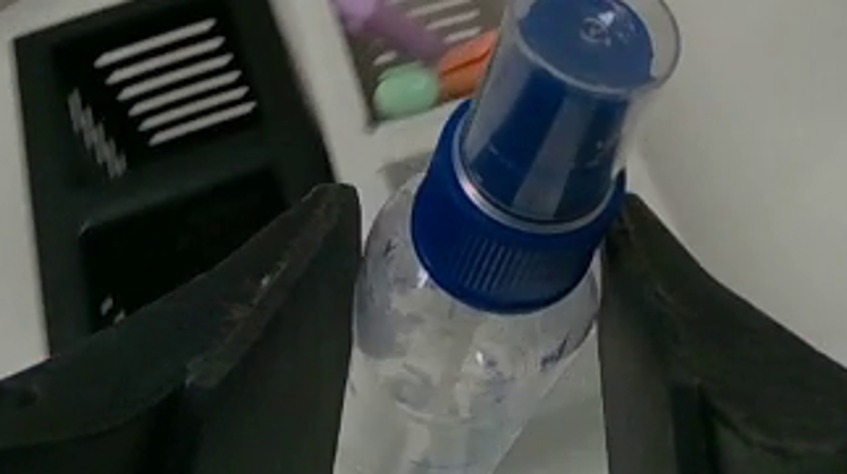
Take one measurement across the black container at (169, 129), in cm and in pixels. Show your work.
Real size ~ 10.5 cm
Edge pixels: (33, 196), (306, 105)
Size in the image = sqrt((306 - 33)**2 + (196 - 105)**2) = 288 px
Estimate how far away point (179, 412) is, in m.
0.071
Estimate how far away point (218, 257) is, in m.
0.410
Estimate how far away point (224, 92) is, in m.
0.474
